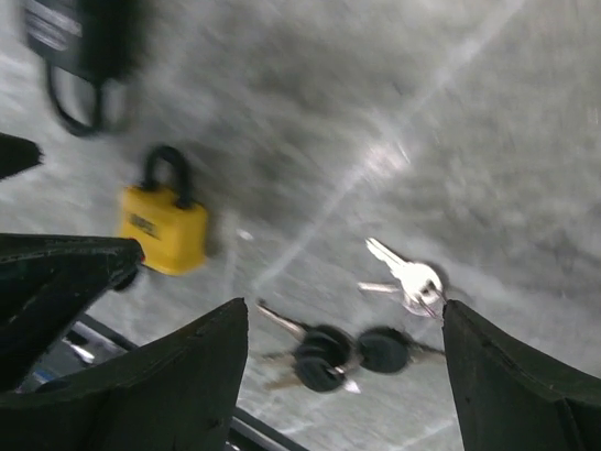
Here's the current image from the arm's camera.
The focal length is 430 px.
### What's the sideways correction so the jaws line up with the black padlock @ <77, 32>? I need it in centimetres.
left: 12.4

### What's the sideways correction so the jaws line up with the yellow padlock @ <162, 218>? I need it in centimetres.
left: 9.6

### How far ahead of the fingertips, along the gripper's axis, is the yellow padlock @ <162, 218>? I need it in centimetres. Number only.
7.2

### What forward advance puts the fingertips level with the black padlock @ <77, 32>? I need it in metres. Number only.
0.119

